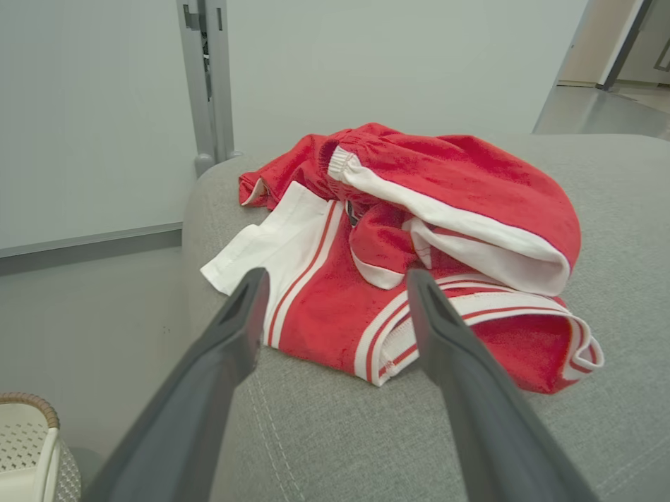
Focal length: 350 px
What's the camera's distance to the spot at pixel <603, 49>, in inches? Somewhere near 121.4 in.
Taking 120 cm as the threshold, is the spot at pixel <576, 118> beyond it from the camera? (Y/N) Y
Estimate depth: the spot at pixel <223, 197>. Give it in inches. 15.6 in.
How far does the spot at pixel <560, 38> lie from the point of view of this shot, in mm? Maybe 915 mm.
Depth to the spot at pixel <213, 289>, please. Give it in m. Depth: 0.307 m.
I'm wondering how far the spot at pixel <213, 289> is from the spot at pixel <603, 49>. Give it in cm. Straight line: 419.6 cm.
